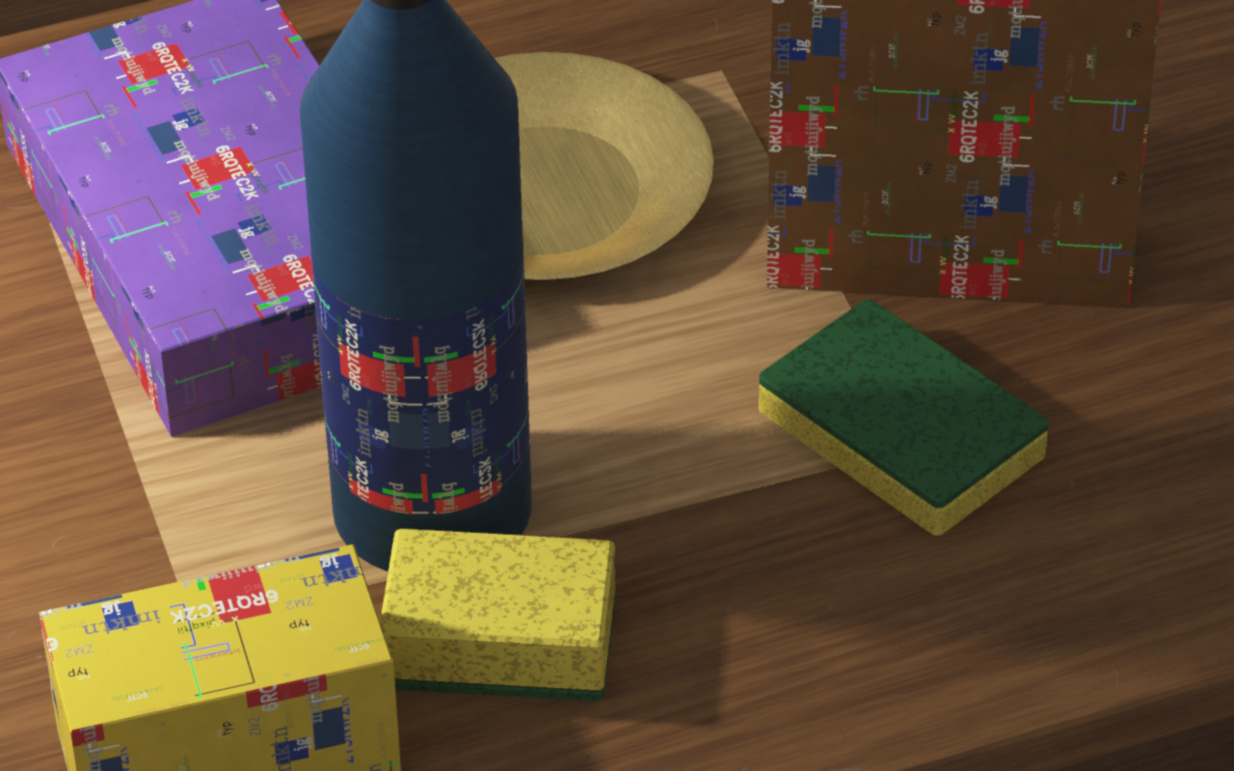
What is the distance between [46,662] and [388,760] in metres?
0.17

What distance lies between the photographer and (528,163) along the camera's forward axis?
6.673ft

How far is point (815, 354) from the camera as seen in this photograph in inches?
75.22

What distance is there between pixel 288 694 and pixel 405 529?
0.13 metres

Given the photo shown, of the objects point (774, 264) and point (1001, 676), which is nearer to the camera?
point (1001, 676)

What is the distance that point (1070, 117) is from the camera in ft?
6.19

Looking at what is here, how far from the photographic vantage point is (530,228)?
200.1 cm

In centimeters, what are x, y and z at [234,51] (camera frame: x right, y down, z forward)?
(-18.1, -15.8, 201.6)

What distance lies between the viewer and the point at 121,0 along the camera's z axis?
11.015 feet

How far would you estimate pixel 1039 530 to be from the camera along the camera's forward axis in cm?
186.6

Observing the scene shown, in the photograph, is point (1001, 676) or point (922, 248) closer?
point (1001, 676)

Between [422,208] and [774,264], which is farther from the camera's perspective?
[774,264]

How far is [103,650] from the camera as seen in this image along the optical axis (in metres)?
1.72

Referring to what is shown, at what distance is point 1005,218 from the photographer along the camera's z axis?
76.07 inches

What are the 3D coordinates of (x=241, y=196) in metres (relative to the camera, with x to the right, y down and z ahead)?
(-0.171, -0.086, 1.944)

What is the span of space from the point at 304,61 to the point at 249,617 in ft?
1.22

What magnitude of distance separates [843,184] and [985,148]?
0.07 meters
